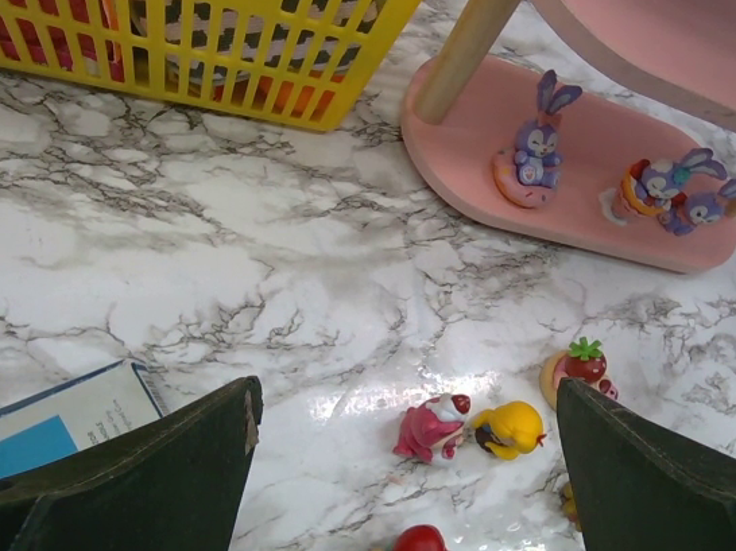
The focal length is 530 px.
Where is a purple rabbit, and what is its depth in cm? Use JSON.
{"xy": [535, 156], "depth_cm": 43.5}
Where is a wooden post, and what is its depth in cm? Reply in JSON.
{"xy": [484, 16], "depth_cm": 35.0}
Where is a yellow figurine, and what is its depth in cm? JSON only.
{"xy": [508, 430], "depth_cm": 35.8}
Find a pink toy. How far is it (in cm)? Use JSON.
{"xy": [430, 427], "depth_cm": 33.2}
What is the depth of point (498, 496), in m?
0.391
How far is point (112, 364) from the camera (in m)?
0.291
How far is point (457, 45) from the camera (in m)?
0.373
